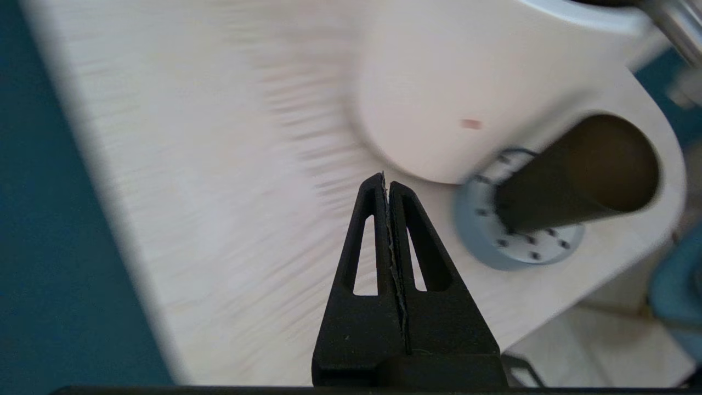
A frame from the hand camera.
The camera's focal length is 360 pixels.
> Of the cup at pixel (575, 175) and the spot at pixel (614, 57), which has the smaller depth? Use a full sentence.
When the cup at pixel (575, 175) and the spot at pixel (614, 57) are compared by distance to the camera, the closer is the spot at pixel (614, 57).
